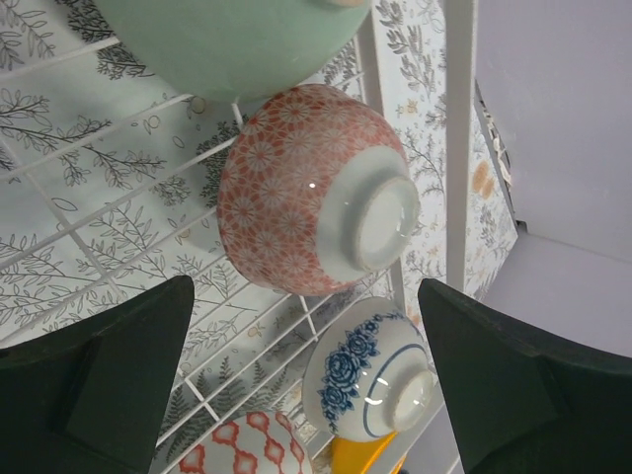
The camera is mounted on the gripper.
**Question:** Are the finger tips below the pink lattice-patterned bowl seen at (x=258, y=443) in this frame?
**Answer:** No.

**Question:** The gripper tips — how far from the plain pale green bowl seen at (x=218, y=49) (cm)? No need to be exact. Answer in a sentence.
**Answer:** The plain pale green bowl seen at (x=218, y=49) is located 9 cm from the end effector's fingertips.

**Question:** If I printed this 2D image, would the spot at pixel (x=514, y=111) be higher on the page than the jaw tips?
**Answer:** Yes.

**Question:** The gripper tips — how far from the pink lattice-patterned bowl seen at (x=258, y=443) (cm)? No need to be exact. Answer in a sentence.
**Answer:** The pink lattice-patterned bowl seen at (x=258, y=443) is located 14 cm from the end effector's fingertips.

